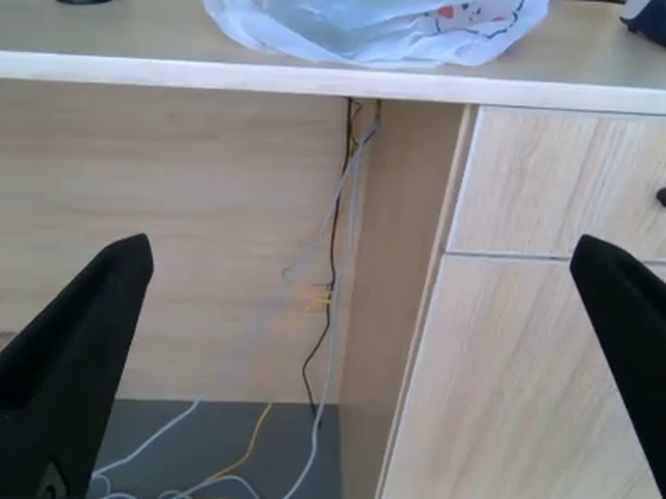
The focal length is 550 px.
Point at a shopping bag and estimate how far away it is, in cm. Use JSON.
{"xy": [367, 10], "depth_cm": 32.6}
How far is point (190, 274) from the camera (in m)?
1.00
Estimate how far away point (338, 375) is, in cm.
112.6
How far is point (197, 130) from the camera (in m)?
0.83
